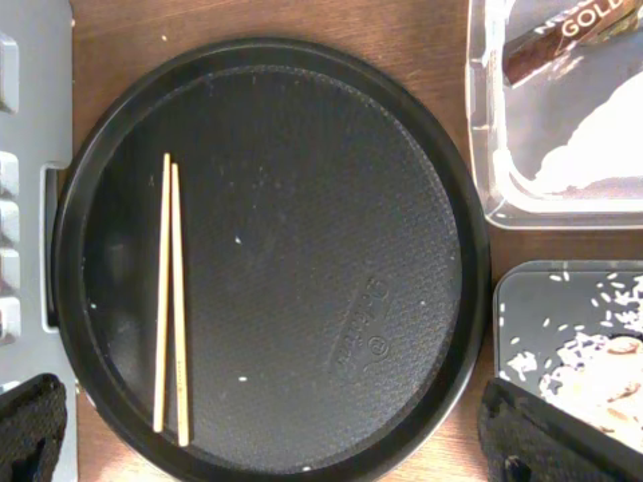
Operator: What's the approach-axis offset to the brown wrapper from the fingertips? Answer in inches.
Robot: 8.1 inches.
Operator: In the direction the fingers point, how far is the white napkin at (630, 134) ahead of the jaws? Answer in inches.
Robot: 7.0 inches in the pointing direction.
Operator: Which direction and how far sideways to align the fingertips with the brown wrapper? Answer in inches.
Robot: Just about 6.9 inches right.
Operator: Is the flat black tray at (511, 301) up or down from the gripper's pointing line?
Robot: To aim directly at the flat black tray at (511, 301), the end effector must shift, in its own frame, down.
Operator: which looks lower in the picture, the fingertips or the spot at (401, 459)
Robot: The spot at (401, 459) is lower in the picture.
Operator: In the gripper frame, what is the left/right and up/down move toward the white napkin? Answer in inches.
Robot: The move is 8.1 inches right and 0.9 inches up.
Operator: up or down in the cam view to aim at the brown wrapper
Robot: Up, in the image.
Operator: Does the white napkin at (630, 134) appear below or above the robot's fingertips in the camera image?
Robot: The white napkin at (630, 134) appears above the robot's fingertips in the camera image.
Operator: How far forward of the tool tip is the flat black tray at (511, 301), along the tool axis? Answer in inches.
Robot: The flat black tray at (511, 301) is 7.0 inches ahead.
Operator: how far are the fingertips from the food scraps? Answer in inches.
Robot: roughly 11.3 inches
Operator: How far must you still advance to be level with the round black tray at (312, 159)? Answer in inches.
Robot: Roughly 10.2 inches.
